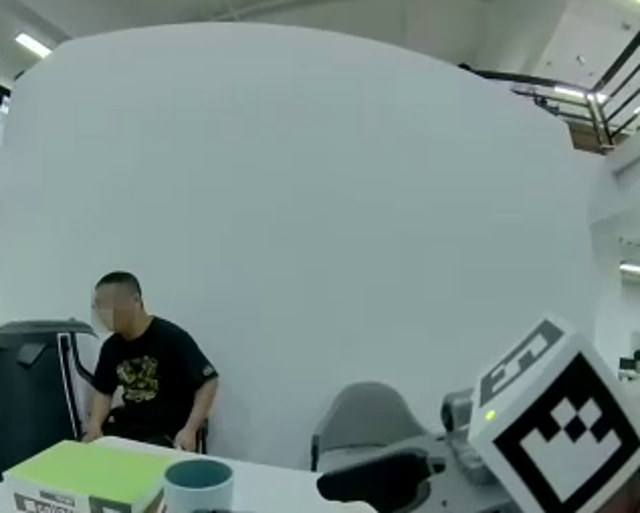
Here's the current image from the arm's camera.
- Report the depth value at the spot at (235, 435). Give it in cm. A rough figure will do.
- It's about 125 cm away.
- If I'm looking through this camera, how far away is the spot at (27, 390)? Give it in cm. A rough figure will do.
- Roughly 75 cm from the viewpoint.
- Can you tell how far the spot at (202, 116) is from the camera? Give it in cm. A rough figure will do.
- 165 cm, roughly.
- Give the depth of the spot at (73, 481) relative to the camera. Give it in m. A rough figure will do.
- The depth is 0.24 m.
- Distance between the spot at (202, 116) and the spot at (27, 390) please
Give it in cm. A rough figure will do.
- Close to 166 cm.
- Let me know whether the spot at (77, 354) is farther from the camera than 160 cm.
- no
